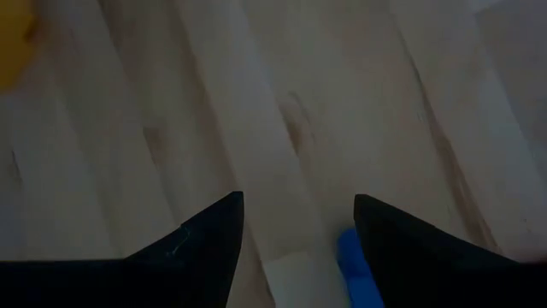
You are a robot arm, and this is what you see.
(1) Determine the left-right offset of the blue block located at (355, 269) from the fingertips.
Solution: 31mm right or so.
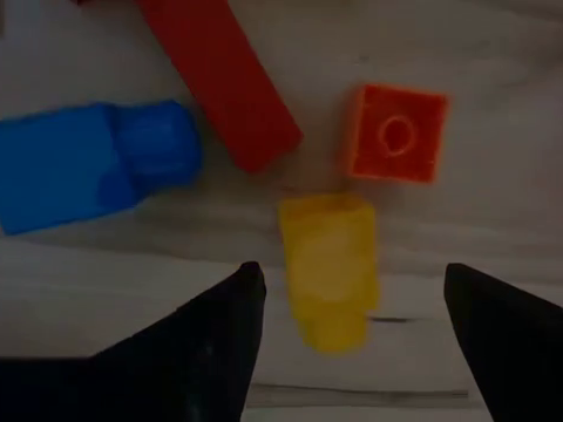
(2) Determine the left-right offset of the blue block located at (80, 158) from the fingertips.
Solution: 81mm left or so.
